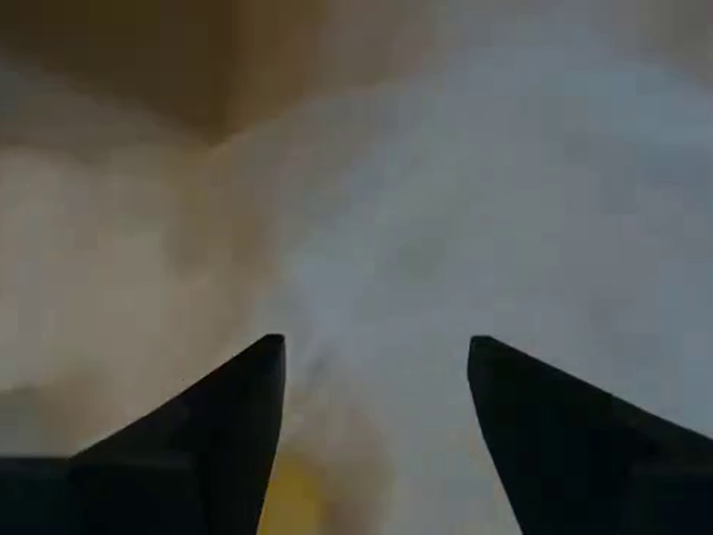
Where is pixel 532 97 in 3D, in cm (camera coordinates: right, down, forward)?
(10.0, -9.7, 27.9)

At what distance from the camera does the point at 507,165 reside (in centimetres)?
28.3

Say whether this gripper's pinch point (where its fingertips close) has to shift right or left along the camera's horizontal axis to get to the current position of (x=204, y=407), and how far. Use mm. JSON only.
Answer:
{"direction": "left", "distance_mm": 26}

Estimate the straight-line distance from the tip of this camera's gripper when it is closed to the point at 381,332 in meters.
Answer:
0.196

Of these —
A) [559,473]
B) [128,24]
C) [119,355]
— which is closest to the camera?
[559,473]

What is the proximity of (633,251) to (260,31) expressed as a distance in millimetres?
267

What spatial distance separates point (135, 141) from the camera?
0.327 metres

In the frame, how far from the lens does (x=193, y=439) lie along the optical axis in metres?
0.060

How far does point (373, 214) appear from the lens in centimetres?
30.1

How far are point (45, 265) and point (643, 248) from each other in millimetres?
413

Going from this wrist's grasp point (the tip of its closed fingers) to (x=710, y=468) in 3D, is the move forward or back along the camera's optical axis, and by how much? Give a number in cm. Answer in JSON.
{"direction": "back", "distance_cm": 5.5}

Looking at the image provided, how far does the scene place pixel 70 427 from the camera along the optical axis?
355 millimetres

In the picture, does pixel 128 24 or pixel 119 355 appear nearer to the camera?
pixel 128 24

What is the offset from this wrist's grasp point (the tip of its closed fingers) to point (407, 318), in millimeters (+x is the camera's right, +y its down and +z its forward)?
(27, 12, 191)

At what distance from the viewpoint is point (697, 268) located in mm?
265

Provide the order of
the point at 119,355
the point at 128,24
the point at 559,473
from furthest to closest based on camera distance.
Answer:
the point at 119,355 → the point at 128,24 → the point at 559,473

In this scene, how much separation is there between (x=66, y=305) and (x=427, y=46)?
319 mm

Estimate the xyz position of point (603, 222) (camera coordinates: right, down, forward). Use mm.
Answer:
(137, -25, 274)

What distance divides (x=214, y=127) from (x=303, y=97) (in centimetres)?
6.4

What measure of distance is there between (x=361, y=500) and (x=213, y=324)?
0.150 metres

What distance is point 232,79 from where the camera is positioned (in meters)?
0.324

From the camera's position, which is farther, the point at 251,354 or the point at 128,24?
the point at 128,24

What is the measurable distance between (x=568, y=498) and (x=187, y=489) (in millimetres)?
54

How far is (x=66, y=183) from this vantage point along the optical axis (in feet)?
1.180

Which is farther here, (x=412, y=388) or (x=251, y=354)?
(x=412, y=388)

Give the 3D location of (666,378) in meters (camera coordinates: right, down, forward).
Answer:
(0.167, 0.060, 0.267)

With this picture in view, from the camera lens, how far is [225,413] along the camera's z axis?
67 millimetres
